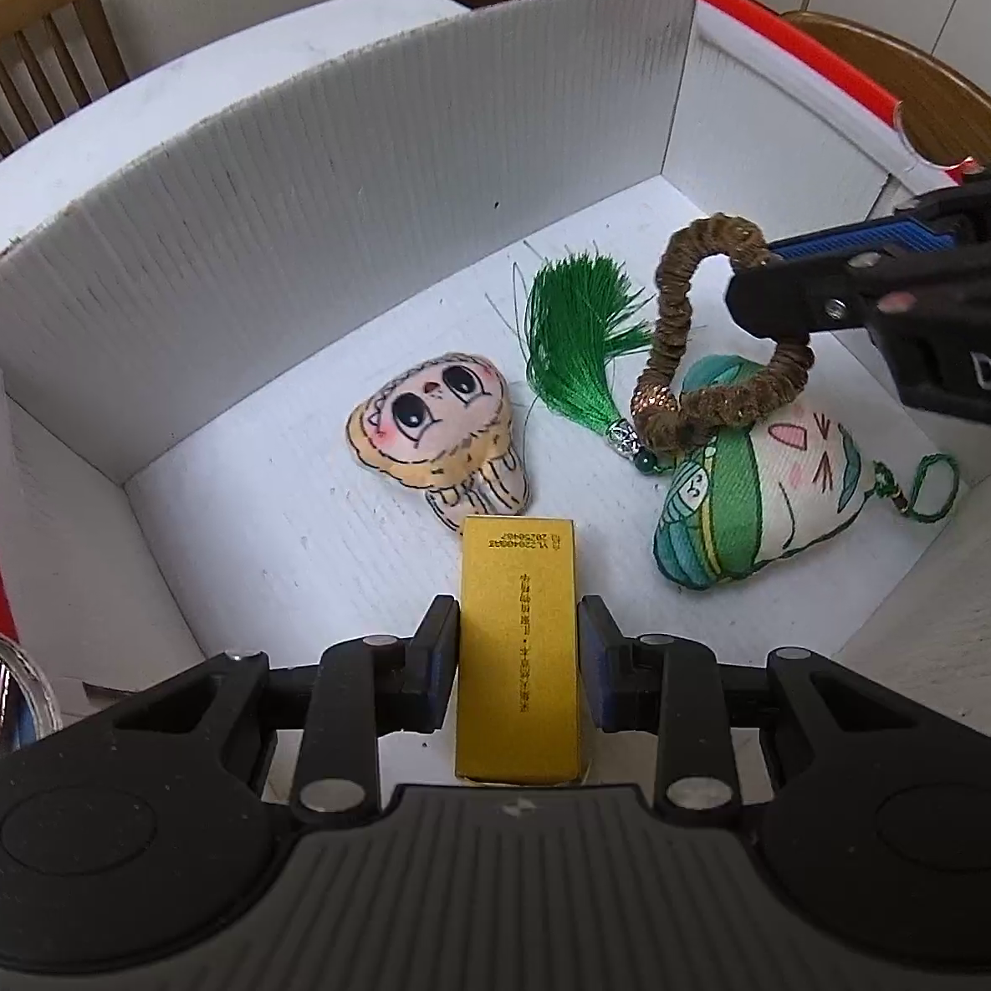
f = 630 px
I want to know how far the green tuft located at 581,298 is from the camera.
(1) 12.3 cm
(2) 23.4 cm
2
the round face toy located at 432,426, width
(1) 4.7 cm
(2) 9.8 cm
1
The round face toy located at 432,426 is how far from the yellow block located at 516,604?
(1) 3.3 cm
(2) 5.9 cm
2
